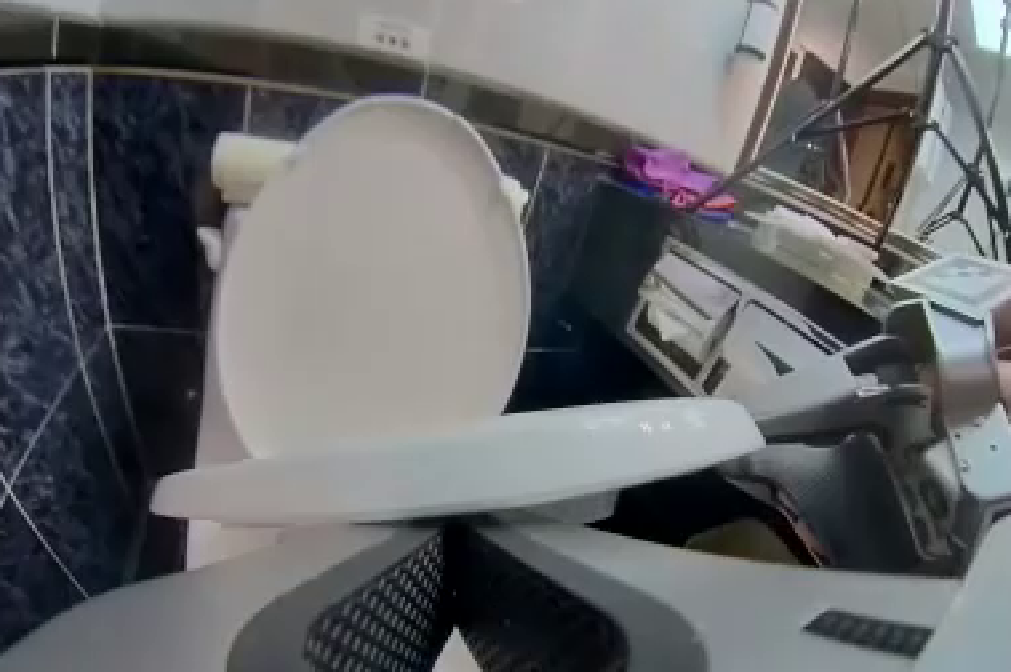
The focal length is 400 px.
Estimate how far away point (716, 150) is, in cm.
72.0
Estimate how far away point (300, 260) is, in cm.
39.3
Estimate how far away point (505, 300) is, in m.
0.474
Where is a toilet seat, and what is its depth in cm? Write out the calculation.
Location: (401, 470)
Edge pixels: (451, 431), (465, 513)
Apparent size = √((465 - 451)² + (513 - 431)²) = 83 px
Real size ≈ 1.9 cm
Depth = focal length × real size / apparent size = 400 × 1.9 / 83 = 9.2 cm
